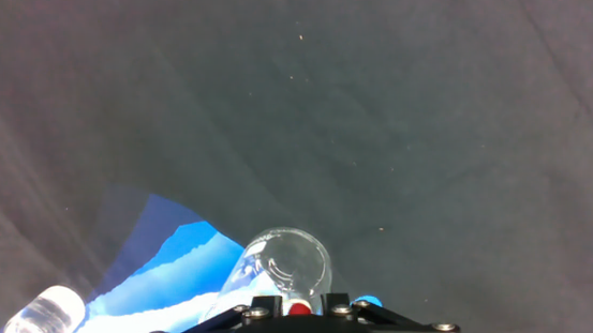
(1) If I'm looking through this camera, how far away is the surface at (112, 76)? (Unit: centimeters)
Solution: 37 cm.
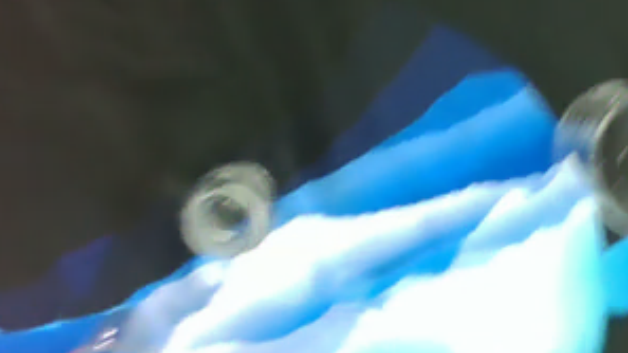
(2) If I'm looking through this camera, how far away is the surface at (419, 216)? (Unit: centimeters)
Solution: 56 cm.
